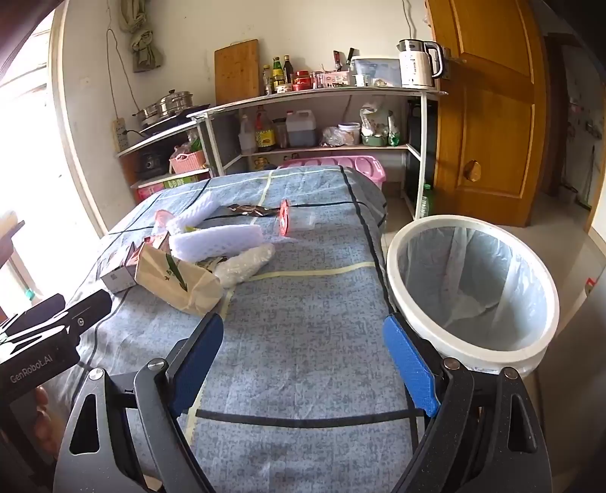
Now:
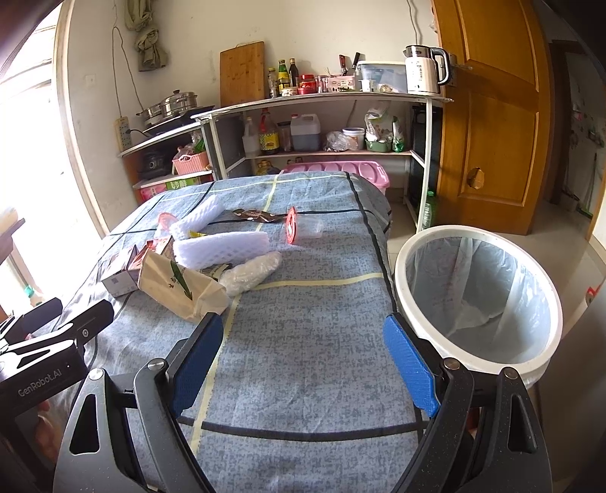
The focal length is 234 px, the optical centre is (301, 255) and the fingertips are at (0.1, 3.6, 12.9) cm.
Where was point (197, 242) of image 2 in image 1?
[192, 236]
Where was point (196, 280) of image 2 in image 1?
[190, 271]
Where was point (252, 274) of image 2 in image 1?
[246, 266]
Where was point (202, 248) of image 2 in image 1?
[197, 241]
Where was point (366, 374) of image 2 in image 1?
[357, 361]
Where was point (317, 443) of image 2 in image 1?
[309, 429]
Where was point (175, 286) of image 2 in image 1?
[171, 278]
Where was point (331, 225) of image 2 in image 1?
[324, 217]
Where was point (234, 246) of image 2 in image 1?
[228, 239]
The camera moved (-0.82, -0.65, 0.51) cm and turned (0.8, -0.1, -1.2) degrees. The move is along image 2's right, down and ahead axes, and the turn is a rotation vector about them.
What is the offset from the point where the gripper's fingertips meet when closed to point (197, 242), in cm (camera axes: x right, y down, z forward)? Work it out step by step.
Match in image 1: (192, 236)
Lens distortion: small
Corrected for the turn = (192, 236) rotated by (-0.8, 0.1, 1.2) degrees = (193, 237)
Disparity in y = 237 - 242 = -5 px, too small to triangulate
Estimated depth ~ 23.9 cm
Right of the camera ~ -11.4 cm
Down from the camera ~ -1.4 cm
Offset = (right, down, depth) - fingertips = (-11.4, -1.4, 23.9) - (0.1, 3.6, 12.9) = (-11.5, -5.0, 11.0) cm
Would the fingertips close on that exact spot? no
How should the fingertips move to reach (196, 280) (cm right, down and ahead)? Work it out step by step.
Match in image 1: (190, 271)
Lens distortion: small
Corrected for the turn = (190, 271) rotated by (-0.8, 0.1, 1.2) degrees = (190, 272)
Disparity in y = 272 - 280 = -8 px, too small to triangulate
Estimated depth ~ 19.6 cm
Right of the camera ~ -9.6 cm
Down from the camera ~ 2.3 cm
Offset = (right, down, depth) - fingertips = (-9.6, 2.3, 19.6) - (0.1, 3.6, 12.9) = (-9.7, -1.3, 6.7) cm
Would the fingertips close on that exact spot? no
